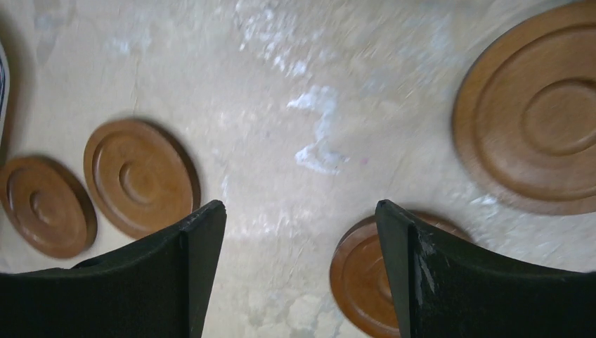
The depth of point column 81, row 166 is 27.8 centimetres.
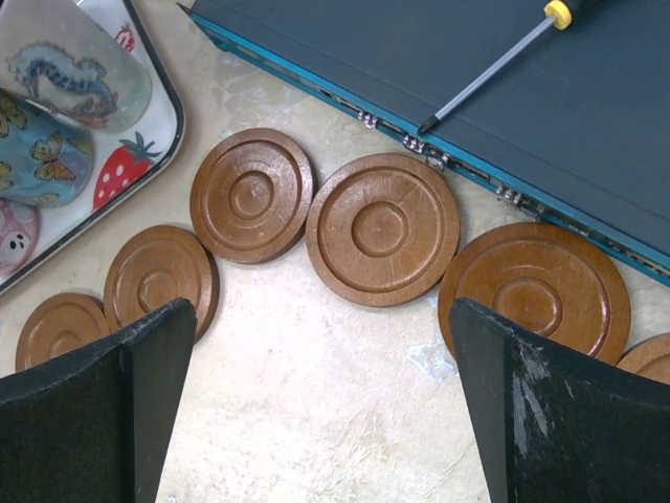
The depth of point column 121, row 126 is 41.7 centimetres.
